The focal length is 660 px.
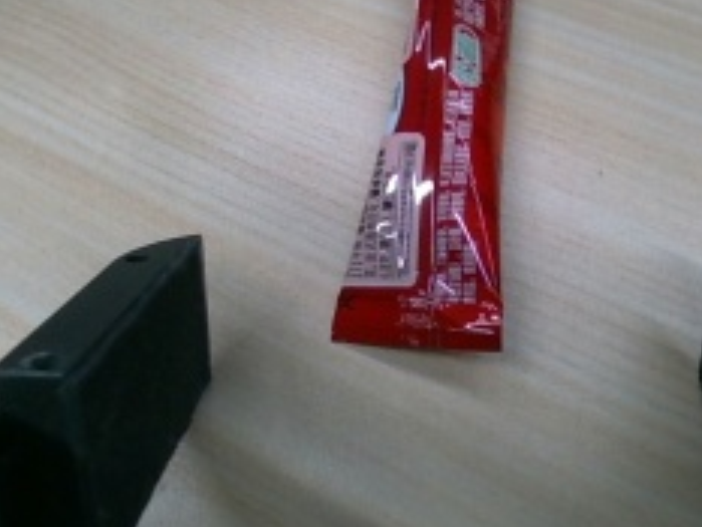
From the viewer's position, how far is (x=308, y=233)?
0.375 feet

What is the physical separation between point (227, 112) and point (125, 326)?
0.07 metres

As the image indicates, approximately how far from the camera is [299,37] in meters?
0.13

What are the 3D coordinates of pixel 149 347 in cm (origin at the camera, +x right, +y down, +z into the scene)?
(-2.2, 0.9, 7.3)

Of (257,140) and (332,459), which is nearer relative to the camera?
(332,459)

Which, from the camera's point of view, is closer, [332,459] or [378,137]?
[332,459]

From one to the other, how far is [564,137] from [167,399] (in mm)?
84

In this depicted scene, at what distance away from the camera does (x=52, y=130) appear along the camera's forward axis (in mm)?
125

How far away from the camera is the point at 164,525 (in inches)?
3.84

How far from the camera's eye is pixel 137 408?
7.2 cm

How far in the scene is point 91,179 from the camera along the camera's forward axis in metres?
0.12

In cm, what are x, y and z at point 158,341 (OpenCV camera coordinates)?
(-2.1, 0.9, 7.5)

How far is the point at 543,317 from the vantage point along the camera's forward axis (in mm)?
106

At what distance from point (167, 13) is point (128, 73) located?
0.02m

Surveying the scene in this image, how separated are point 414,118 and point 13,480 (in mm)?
77

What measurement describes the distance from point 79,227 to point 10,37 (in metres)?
0.05

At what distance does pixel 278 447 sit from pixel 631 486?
53mm

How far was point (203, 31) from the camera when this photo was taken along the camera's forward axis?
0.13 metres

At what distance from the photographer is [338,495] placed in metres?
0.10

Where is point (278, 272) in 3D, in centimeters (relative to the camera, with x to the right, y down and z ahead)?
(-1.2, 0.1, 11.2)
